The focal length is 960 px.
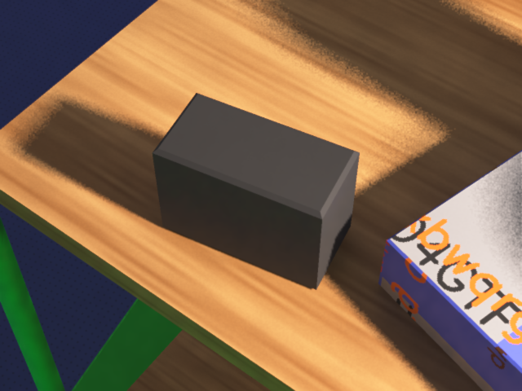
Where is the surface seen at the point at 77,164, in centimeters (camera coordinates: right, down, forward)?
(-6.8, -1.2, 35.4)

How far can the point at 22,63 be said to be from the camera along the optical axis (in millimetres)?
1968

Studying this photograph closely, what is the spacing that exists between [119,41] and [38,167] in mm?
71

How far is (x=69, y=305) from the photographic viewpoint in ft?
5.314

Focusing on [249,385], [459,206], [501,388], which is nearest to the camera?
[501,388]

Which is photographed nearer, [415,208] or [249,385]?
[415,208]

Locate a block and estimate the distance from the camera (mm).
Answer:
[256,188], 293 mm

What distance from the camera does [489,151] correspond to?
0.357 metres

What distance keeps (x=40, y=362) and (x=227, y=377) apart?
15.7cm

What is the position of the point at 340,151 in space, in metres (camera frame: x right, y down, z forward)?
(0.025, -0.014, 0.301)

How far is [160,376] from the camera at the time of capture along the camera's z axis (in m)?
0.596

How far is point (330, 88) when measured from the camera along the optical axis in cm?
37.7

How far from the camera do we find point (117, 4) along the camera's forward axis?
6.813ft

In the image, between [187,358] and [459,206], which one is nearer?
[459,206]

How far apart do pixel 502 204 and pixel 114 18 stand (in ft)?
5.989

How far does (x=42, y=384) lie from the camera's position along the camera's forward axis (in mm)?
487

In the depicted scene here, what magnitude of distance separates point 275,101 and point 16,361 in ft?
4.225

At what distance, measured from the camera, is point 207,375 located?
0.597 m
